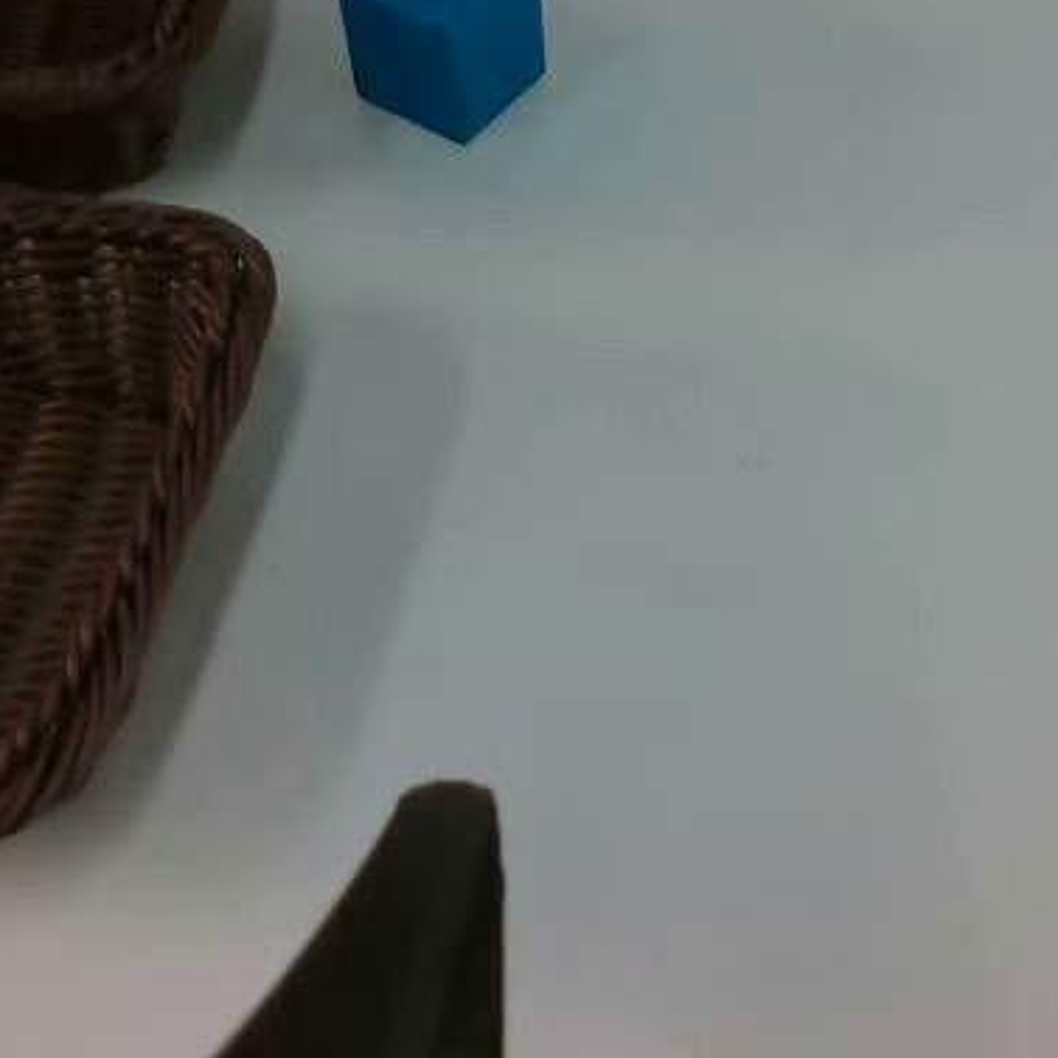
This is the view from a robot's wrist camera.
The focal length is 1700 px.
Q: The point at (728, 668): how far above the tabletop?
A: About 0 millimetres
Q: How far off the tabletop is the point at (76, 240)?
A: About 59 millimetres
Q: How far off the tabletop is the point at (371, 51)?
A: About 26 millimetres
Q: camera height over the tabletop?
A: About 382 millimetres
